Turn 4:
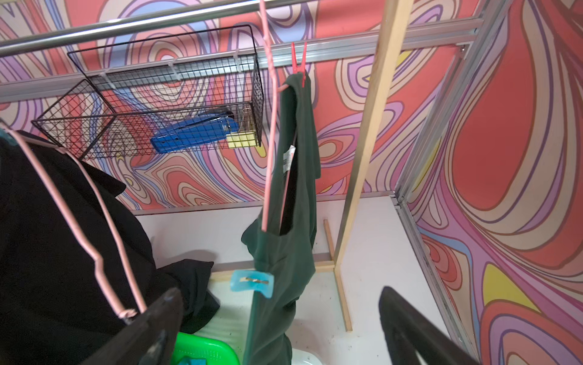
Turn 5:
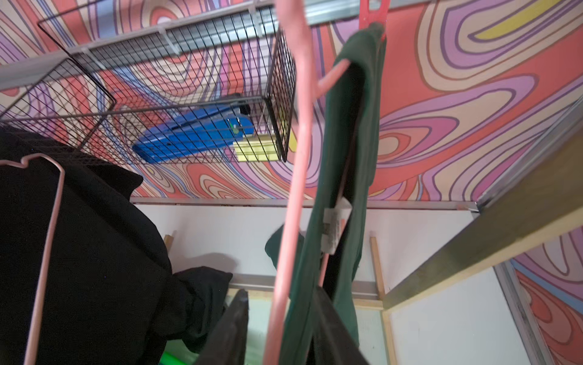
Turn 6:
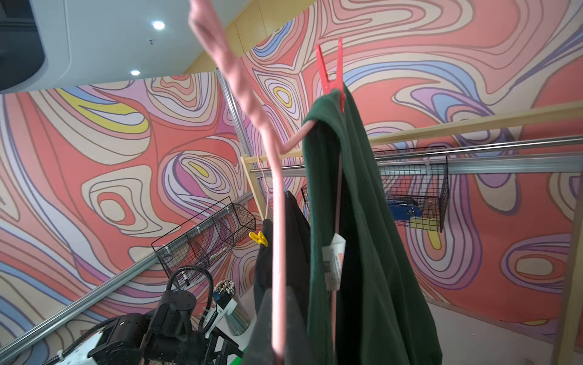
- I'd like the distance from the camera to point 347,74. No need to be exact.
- Point 347,74 sits about 0.64 m away.
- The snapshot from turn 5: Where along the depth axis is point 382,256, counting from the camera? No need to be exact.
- About 0.49 m.
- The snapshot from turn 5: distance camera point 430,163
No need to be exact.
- Roughly 0.45 m from the viewpoint.
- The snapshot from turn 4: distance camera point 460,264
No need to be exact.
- About 0.47 m.
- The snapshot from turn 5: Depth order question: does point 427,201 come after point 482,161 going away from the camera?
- Yes
